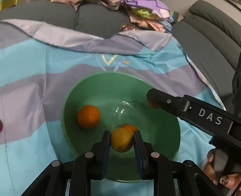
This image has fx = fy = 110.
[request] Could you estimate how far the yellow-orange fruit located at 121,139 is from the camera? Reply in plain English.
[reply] The depth of the yellow-orange fruit located at 121,139 is 11.2 cm.
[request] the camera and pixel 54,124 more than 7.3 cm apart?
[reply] Yes.
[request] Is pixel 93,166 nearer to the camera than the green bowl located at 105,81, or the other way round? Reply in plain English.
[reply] Weighing the green bowl located at 105,81 against pixel 93,166 for camera distance, the nearer is pixel 93,166.
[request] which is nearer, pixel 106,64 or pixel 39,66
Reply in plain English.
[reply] Of pixel 106,64 and pixel 39,66, the shallower in depth is pixel 39,66.
